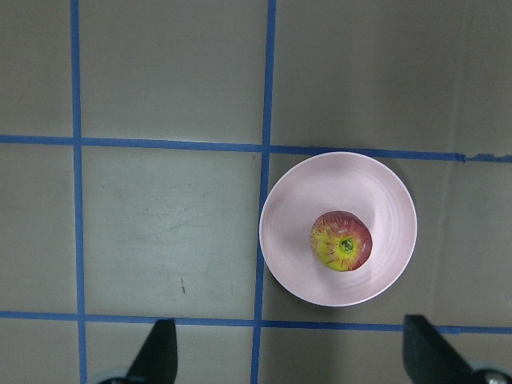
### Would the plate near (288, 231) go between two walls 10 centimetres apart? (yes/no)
no

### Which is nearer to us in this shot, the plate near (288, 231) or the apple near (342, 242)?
apple

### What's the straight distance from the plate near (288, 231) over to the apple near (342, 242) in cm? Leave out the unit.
8.9

